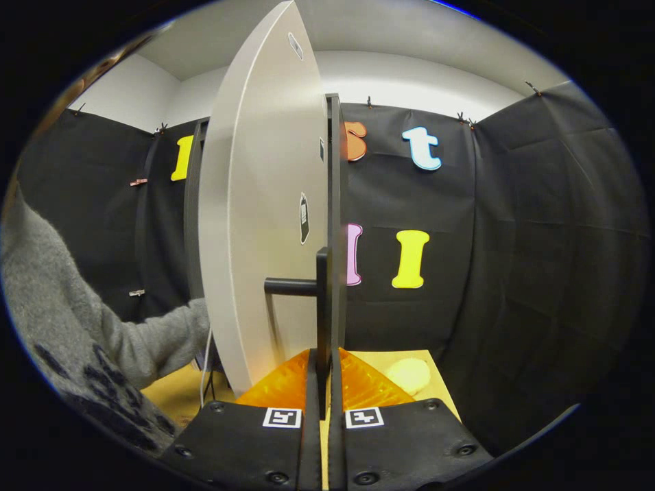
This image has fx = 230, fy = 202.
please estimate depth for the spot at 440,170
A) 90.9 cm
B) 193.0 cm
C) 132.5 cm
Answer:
A
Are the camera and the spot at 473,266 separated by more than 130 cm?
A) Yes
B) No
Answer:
B
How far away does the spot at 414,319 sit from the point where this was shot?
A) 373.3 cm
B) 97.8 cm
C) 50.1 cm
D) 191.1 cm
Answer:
B
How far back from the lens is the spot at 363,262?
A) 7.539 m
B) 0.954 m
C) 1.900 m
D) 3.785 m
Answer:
B
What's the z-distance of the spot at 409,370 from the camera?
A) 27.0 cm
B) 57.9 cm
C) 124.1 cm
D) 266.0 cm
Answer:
B
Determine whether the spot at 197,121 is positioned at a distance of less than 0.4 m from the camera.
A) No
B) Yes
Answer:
A
